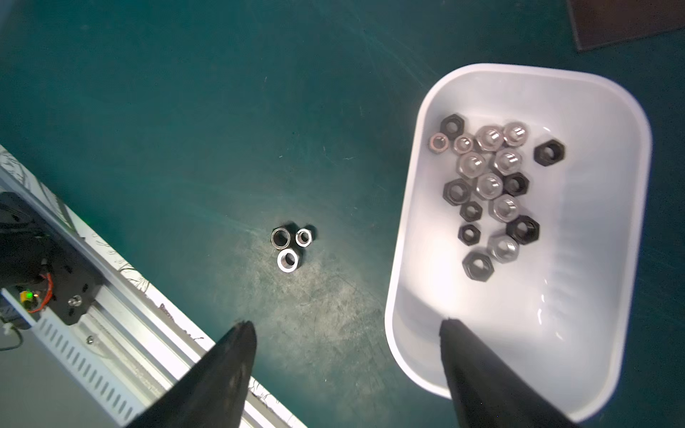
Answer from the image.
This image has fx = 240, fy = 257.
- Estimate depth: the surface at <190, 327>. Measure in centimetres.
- 28.6 cm
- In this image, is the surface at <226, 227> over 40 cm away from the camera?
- No
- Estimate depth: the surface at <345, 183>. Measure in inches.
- 10.6 in
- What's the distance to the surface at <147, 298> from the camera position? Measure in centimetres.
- 29.5 cm
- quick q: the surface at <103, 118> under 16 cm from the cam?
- No
